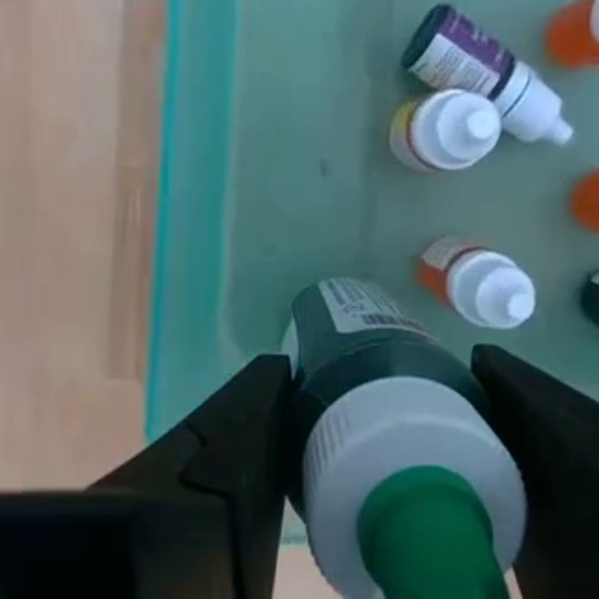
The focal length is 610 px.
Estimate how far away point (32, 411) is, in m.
0.167
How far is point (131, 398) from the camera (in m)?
0.169
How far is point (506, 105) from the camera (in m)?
0.148
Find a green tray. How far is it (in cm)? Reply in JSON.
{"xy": [293, 206], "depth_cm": 16.3}
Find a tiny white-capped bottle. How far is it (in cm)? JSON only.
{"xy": [467, 273], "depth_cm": 14.1}
